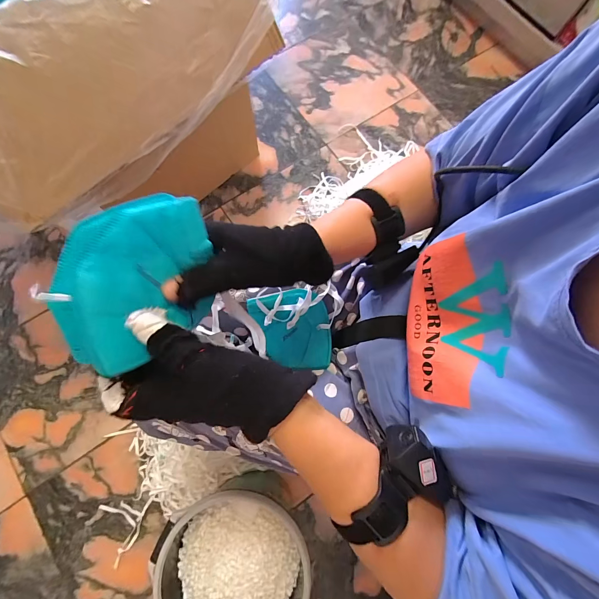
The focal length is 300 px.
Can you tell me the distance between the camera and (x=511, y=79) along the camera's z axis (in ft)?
3.565

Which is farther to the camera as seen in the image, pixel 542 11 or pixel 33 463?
pixel 542 11

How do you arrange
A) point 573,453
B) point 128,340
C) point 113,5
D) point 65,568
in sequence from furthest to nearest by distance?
point 65,568, point 113,5, point 128,340, point 573,453

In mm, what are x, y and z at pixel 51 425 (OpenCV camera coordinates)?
(-639, 325, 774)

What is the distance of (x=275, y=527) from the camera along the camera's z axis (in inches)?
21.24

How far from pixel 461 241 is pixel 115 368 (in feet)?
0.944

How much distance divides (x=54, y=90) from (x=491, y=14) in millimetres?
1580

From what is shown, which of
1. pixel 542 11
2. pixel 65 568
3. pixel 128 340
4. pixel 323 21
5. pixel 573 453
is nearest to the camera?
pixel 573 453

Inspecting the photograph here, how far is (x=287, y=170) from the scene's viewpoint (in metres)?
0.980

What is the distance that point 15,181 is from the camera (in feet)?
1.360

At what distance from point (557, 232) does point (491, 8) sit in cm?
158.4

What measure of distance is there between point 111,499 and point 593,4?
6.307ft

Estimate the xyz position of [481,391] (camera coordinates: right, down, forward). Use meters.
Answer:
(0.137, 0.070, 0.226)

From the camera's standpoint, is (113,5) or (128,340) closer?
(128,340)

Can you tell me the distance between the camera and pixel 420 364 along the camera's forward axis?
11.67 inches

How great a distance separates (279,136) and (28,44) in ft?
2.398

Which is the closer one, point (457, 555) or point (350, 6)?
point (457, 555)

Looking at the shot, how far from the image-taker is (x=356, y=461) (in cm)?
24.3

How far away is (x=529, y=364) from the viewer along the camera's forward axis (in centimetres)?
20.4

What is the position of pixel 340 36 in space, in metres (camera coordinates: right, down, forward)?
(0.155, -0.990, 1.129)

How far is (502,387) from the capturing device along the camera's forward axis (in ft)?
0.706

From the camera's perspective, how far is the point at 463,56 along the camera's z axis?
1.133m

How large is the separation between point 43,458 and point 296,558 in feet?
2.220
